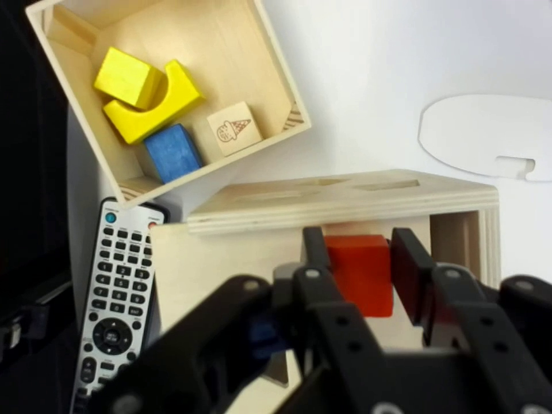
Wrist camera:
Nearer to camera: the spot at pixel (7,183), or the small open wooden tray near (219,29)?
A) the spot at pixel (7,183) B) the small open wooden tray near (219,29)
Answer: B) the small open wooden tray near (219,29)
From the camera, how far is the red block near (362,282)?
A) 6.4 in B) 10.5 in C) 3.9 in
Answer: A) 6.4 in
Between the spot at pixel (206,290) and the spot at pixel (370,129), which is nearer the lens?
A) the spot at pixel (370,129) B) the spot at pixel (206,290)
Answer: B) the spot at pixel (206,290)
the camera and the spot at pixel (24,388) less than 93 in apart?
A) No B) Yes
Answer: B) Yes
How much distance separates the camera from the spot at pixel (365,355)?
A) 2.0 in B) 3.4 in C) 1.2 in D) 0.7 in
Answer: B) 3.4 in
Find the distance between the spot at pixel (199,221) and the camera.
A) 7.3 in B) 12.1 in
Answer: A) 7.3 in
For this image, determine the depth of the spot at pixel (477,158).
A) 6.5 in B) 12.5 in
Answer: B) 12.5 in
How far is the red block near (362,282) located from the small open wooden tray near (219,29)?
A) 4.8 in B) 8.8 in
Answer: B) 8.8 in
